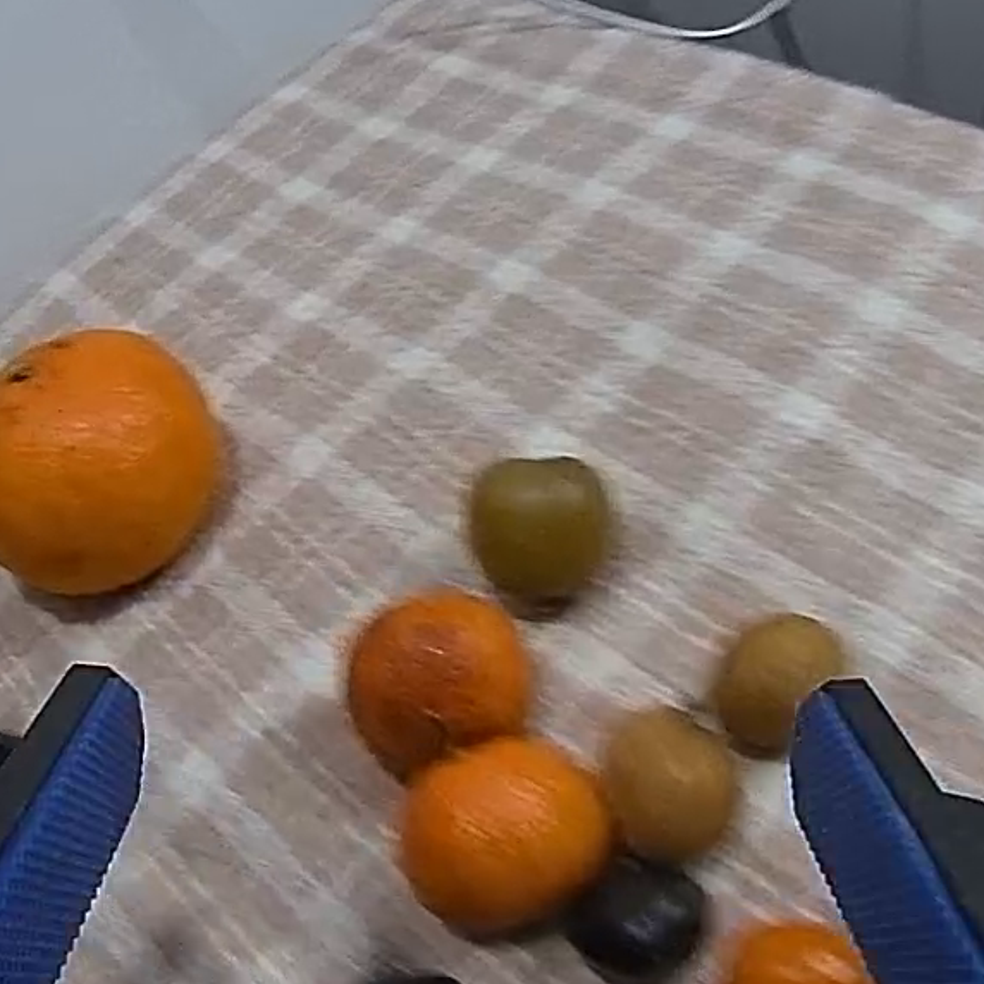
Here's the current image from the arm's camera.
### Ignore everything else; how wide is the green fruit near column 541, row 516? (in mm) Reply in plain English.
Something like 31 millimeters.

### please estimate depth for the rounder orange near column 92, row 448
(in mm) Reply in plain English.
The depth is 242 millimeters.

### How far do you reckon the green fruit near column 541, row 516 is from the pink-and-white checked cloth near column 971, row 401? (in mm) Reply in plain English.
About 107 millimeters, straight-line.

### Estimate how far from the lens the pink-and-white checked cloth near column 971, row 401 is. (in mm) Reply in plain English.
Approximately 230 millimeters.

